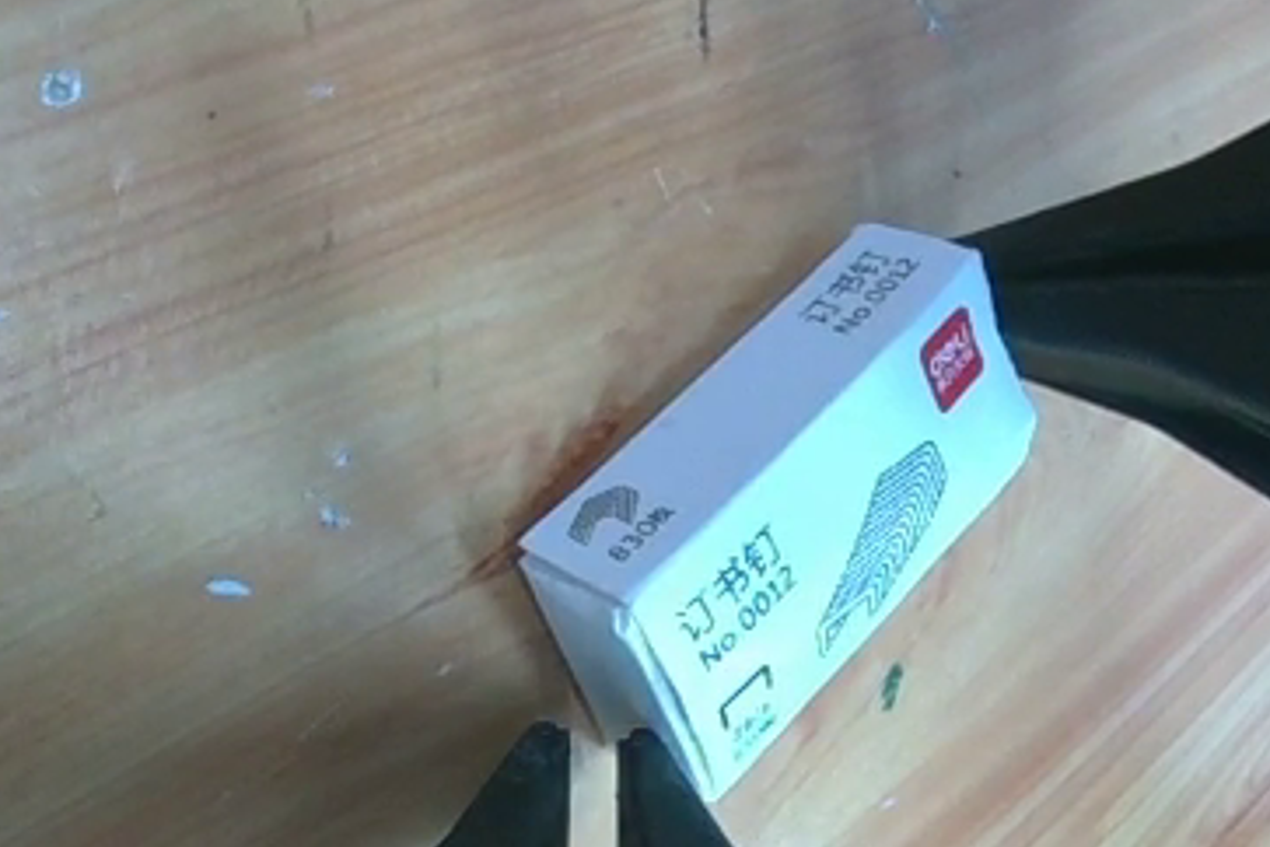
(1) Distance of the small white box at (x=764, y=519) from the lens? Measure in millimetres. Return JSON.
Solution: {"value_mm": 139}
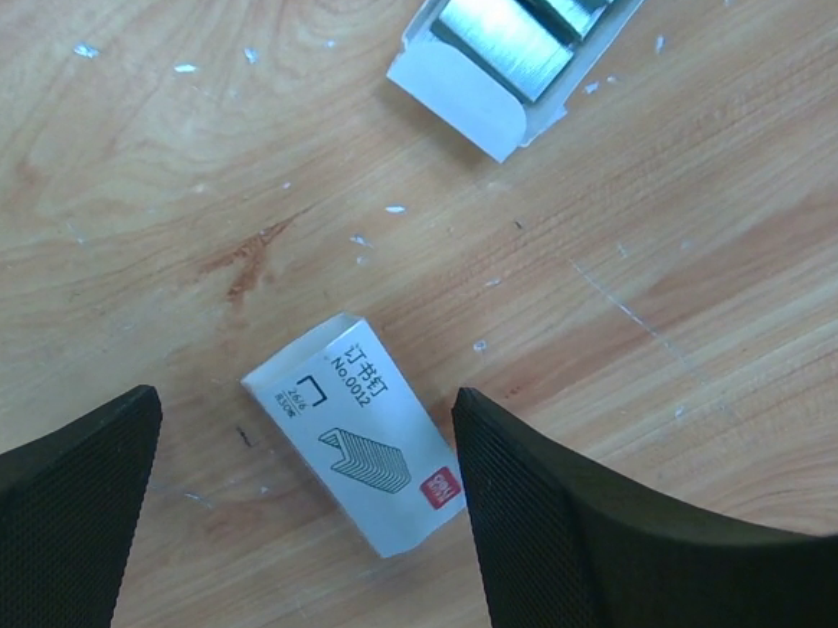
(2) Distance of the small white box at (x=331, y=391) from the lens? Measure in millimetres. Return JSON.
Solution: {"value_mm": 136}
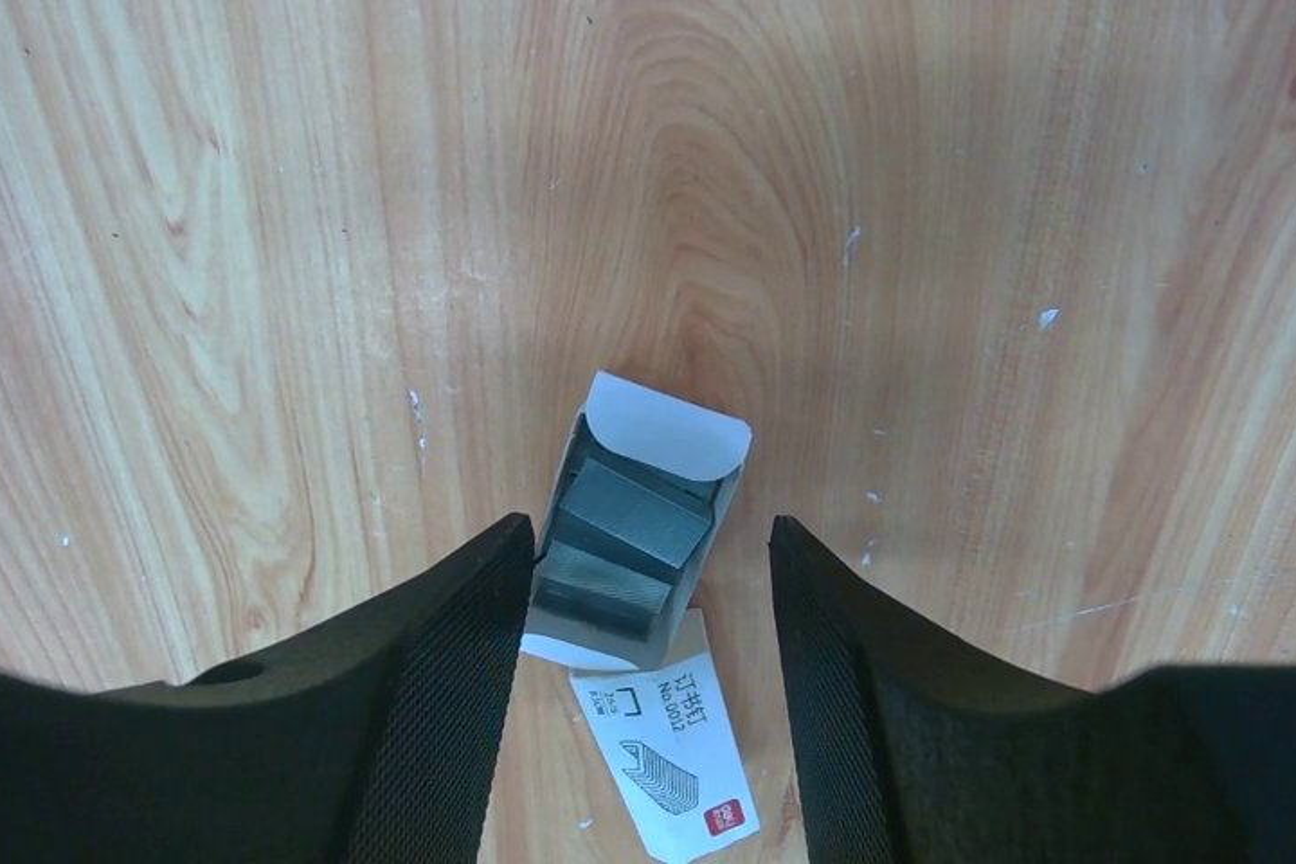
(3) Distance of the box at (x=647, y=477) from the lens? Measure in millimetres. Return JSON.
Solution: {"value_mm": 137}
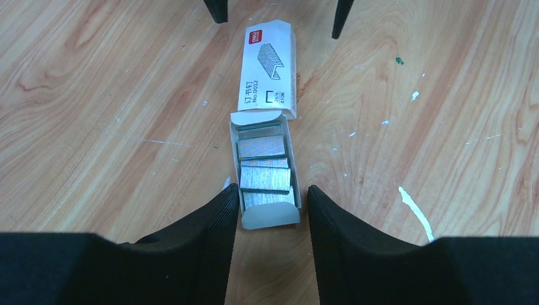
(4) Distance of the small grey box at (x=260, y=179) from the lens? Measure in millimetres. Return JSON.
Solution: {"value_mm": 144}
